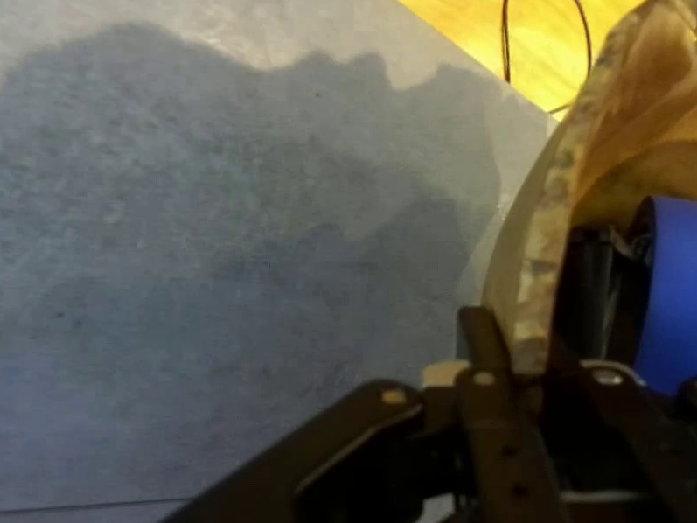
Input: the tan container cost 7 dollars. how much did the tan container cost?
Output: it cost 7 dollars.
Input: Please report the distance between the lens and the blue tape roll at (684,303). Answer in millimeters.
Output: approx. 179mm
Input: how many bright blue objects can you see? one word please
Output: one
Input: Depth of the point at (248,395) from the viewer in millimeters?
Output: approx. 268mm
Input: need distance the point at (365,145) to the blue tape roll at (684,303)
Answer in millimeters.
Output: approx. 153mm
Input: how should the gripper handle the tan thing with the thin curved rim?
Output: pinch it gently by the rim and keep it steady so whatever is inside doesn't fall out.
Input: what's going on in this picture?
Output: a dark gripper is at the thin rim of a tan container with a blue round item and something black inside, above a grey surface with shadows on it.
